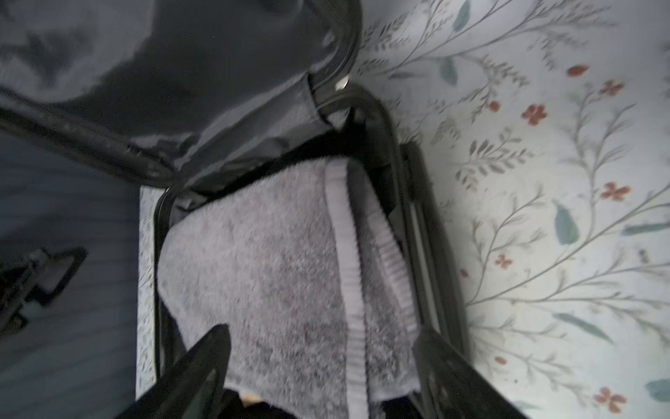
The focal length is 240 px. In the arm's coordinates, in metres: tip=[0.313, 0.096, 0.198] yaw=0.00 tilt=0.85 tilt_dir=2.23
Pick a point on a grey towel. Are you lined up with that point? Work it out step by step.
Grey towel: at (282, 262)
Going straight down, the gripper lands at: (396, 296)
Gap right in the picture ≈ -0.095 m
Gap up in the picture ≈ 0.021 m
Picture right, in the arm's axes = (cos(yaw), sin(yaw)) = (cos(0.00), sin(0.00)) = (1.000, 0.000)
Picture up, in the arm's axes = (-sin(yaw), cos(yaw)) = (0.000, 1.000)
Move = gap right × picture right + gap up × picture up = -0.095 × (1.000, 0.000) + 0.021 × (0.000, 1.000) = (-0.095, 0.021) m
Target = tip + move = (0.313, 0.096) + (-0.095, 0.021) = (0.218, 0.117) m
Length of the move = √((-0.095)² + 0.021²) = 0.097 m
Lined up (within 0.02 m)? 0.097 ≥ 0.02, so no
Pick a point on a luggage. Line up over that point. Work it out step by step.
Luggage: at (182, 95)
Going straight down, the gripper lands at: (396, 296)
Gap right in the picture ≈ -0.196 m
Gap up in the picture ≈ 0.186 m
Picture right, in the arm's axes = (cos(yaw), sin(yaw)) = (cos(0.00), sin(0.00)) = (1.000, 0.000)
Picture up, in the arm's axes = (-sin(yaw), cos(yaw)) = (0.000, 1.000)
Move = gap right × picture right + gap up × picture up = -0.196 × (1.000, 0.000) + 0.186 × (0.000, 1.000) = (-0.196, 0.186) m
Target = tip + move = (0.313, 0.096) + (-0.196, 0.186) = (0.117, 0.282) m
Length of the move = √((-0.196)² + 0.186²) = 0.270 m
Already lined up (within 0.02 m)? 0.270 ≥ 0.02, so no
